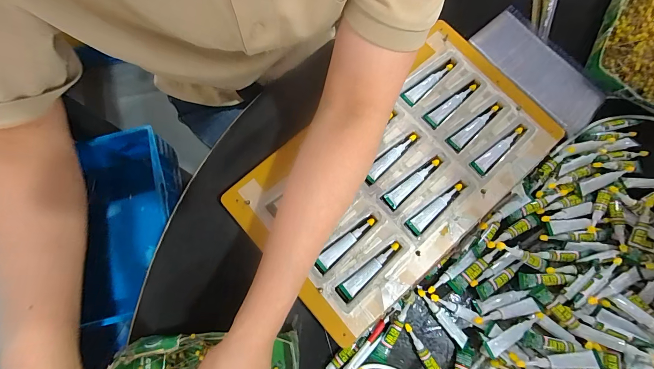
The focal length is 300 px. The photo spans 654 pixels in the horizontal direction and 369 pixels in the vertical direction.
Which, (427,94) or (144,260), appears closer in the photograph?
(427,94)

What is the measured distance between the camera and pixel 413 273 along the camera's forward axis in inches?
13.60

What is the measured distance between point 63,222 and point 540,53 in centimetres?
58.7

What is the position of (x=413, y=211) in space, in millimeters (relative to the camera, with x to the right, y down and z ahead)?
(104, 33, 362)

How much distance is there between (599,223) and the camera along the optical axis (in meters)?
0.386

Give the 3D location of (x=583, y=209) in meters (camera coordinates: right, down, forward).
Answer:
(0.335, 0.033, 0.392)

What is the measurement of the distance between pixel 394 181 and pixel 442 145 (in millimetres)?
79

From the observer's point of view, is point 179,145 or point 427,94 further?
point 179,145

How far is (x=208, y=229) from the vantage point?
1.318ft

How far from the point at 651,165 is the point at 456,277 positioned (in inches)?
12.76

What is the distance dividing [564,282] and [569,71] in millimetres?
282

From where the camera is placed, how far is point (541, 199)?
39.3cm

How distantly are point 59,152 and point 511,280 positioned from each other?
50.1 centimetres

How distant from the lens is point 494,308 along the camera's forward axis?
1.196ft

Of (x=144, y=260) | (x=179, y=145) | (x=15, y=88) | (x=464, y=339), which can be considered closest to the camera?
(x=15, y=88)

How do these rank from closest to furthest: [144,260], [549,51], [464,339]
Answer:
[464,339]
[549,51]
[144,260]

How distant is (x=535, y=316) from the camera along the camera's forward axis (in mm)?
362

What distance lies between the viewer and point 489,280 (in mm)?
373

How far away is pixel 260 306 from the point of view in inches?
9.18

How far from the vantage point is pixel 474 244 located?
1.248 feet

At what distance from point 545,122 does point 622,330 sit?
25.7 centimetres

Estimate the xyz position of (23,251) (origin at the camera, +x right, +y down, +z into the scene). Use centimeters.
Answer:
(-21.8, 4.8, 21.5)
